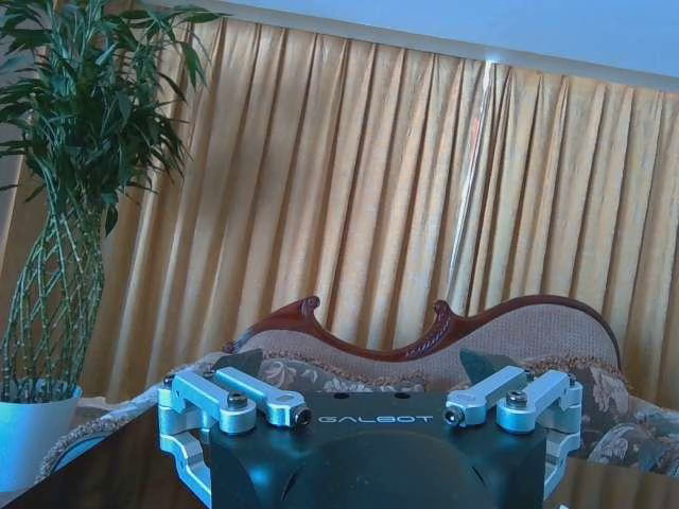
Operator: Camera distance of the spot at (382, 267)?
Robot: 2.35 m
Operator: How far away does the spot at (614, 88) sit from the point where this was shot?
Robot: 2.40 m
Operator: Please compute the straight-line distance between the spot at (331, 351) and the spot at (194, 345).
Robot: 1.01 m
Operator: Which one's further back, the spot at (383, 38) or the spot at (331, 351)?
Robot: The spot at (383, 38)
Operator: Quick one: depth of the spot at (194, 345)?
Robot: 2.37 m
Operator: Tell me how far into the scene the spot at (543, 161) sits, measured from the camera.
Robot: 2.39 m
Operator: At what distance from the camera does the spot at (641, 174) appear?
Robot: 2.38 m
